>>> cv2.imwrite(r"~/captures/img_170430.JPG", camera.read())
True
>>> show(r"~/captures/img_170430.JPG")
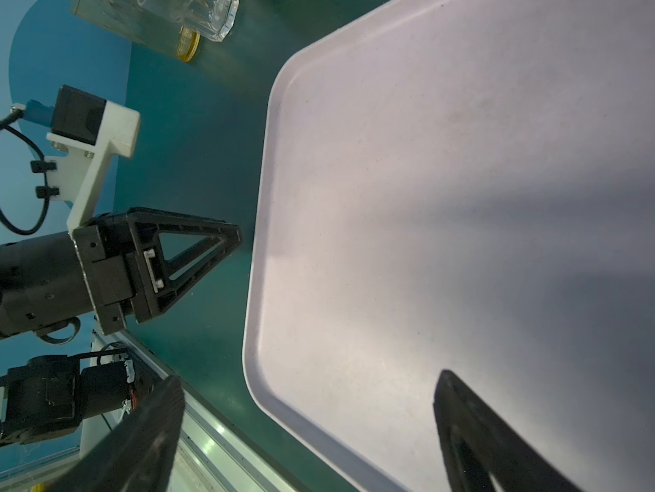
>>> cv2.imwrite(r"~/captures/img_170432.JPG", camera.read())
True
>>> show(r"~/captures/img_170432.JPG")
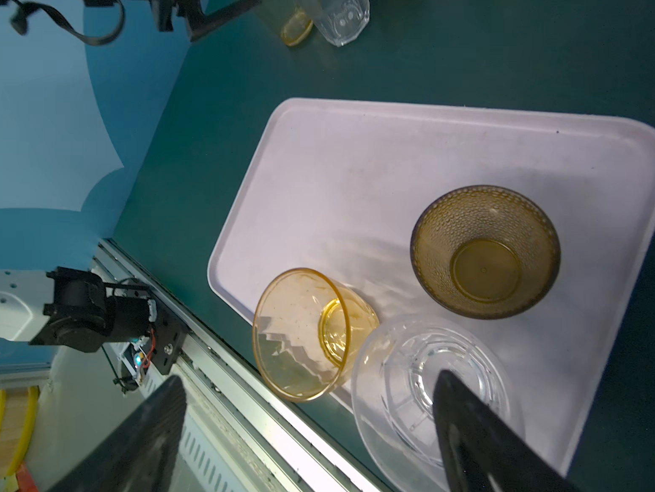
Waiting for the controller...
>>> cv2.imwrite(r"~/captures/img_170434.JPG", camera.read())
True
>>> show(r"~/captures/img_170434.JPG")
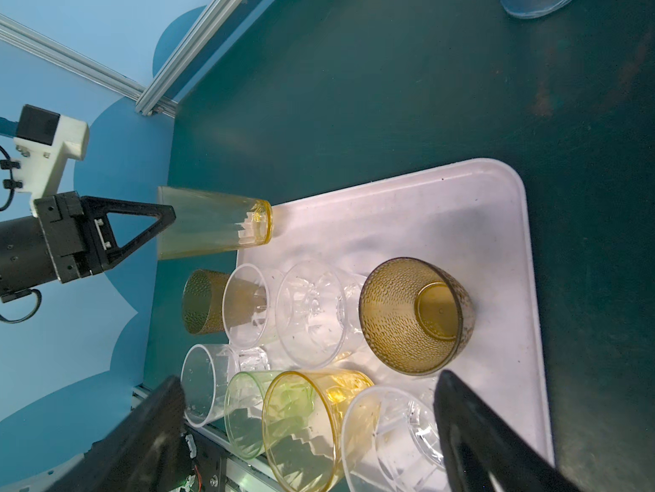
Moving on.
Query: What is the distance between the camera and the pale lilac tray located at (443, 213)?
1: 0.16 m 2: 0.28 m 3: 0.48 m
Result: 2
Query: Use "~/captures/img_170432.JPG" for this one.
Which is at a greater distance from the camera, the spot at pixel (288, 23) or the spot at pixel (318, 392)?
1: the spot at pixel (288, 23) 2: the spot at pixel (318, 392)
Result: 1
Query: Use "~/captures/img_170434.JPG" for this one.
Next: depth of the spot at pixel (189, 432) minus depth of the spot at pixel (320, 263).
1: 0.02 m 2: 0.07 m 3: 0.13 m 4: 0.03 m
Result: 3
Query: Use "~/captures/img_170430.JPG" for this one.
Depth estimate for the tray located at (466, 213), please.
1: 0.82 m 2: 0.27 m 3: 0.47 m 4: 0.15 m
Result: 4
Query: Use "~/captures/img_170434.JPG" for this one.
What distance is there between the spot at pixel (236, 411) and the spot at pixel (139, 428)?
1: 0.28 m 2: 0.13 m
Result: 1
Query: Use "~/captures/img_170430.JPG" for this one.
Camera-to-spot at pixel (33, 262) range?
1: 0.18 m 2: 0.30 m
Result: 1
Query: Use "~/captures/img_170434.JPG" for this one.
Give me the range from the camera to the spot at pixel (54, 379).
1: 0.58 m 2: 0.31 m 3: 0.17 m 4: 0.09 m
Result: 1
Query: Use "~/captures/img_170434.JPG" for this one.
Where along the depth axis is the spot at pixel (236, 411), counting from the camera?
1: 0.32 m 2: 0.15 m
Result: 1
